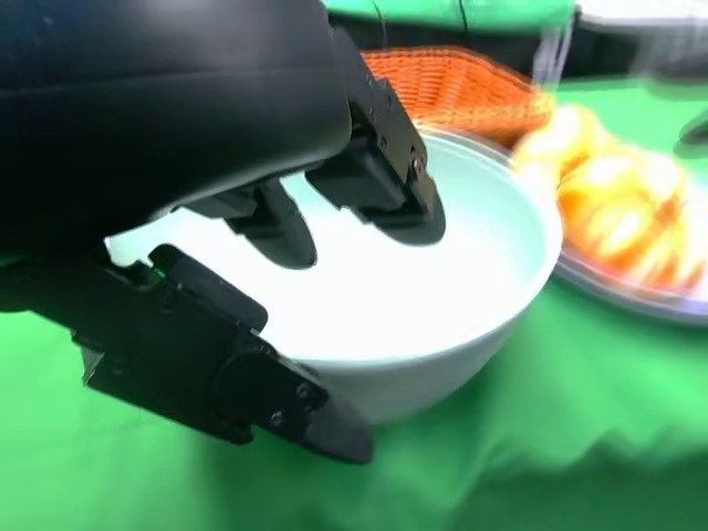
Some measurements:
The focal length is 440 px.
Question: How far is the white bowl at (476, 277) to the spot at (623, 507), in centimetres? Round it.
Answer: 12

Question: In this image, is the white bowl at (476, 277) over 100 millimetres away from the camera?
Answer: yes

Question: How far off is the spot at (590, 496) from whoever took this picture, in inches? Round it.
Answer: 8

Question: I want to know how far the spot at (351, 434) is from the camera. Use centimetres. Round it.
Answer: 10

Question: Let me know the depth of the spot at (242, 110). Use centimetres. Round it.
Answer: 6

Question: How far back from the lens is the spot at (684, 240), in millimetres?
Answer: 273

